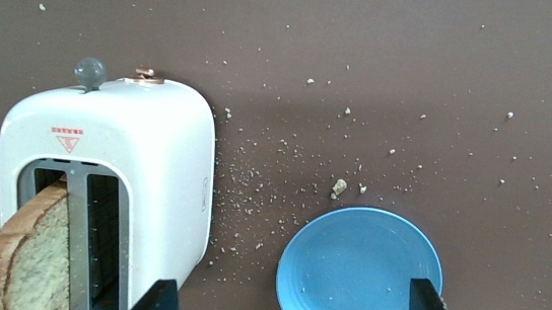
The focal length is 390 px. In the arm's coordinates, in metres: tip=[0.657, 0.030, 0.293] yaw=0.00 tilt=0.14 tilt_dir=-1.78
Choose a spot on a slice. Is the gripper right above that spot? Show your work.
Slice: at (30, 243)
Going straight down, the gripper lands at: (318, 134)
Error right in the picture ≈ -0.191 m
Error up in the picture ≈ -0.030 m
Picture right, in the arm's axes = (cos(yaw), sin(yaw)) = (cos(0.00), sin(0.00)) = (1.000, 0.000)
Picture up, in the arm's axes = (-sin(yaw), cos(yaw)) = (0.000, 1.000)
Move = error right * picture right + error up * picture up = -0.191 * (1.000, 0.000) + (-0.030) * (0.000, 1.000) = (-0.191, -0.030) m
Goal = tip + move = (0.657, 0.030) + (-0.191, -0.030) = (0.466, 0.000) m
Distance to move = sqrt((-0.191)^2 + (-0.030)^2) = 0.193 m
Lined up (within 0.02 m)? 0.193 >= 0.02, so no
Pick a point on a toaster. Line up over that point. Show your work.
Toaster: at (128, 140)
Going straight down, the gripper lands at: (318, 134)
Error right in the picture ≈ -0.136 m
Error up in the picture ≈ 0.033 m
Picture right, in the arm's axes = (cos(yaw), sin(yaw)) = (cos(0.00), sin(0.00)) = (1.000, 0.000)
Picture up, in the arm's axes = (-sin(yaw), cos(yaw)) = (0.000, 1.000)
Move = error right * picture right + error up * picture up = -0.136 * (1.000, 0.000) + 0.033 * (0.000, 1.000) = (-0.136, 0.033) m
Goal = tip + move = (0.657, 0.030) + (-0.136, 0.033) = (0.521, 0.063) m
Distance to move = sqrt((-0.136)^2 + 0.033^2) = 0.140 m
Lined up before the move (within 0.02 m)? 0.140 >= 0.02, so no
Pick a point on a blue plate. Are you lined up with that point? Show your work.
Blue plate: at (347, 266)
Going straight down, the gripper lands at: (318, 134)
Error right in the picture ≈ 0.033 m
Error up in the picture ≈ -0.165 m
Picture right, in the arm's axes = (cos(yaw), sin(yaw)) = (cos(0.00), sin(0.00)) = (1.000, 0.000)
Picture up, in the arm's axes = (-sin(yaw), cos(yaw)) = (0.000, 1.000)
Move = error right * picture right + error up * picture up = 0.033 * (1.000, 0.000) + (-0.165) * (0.000, 1.000) = (0.033, -0.165) m
Goal = tip + move = (0.657, 0.030) + (0.033, -0.165) = (0.690, -0.135) m
Distance to move = sqrt(0.033^2 + (-0.165)^2) = 0.168 m
Lined up (within 0.02 m)? 0.168 >= 0.02, so no
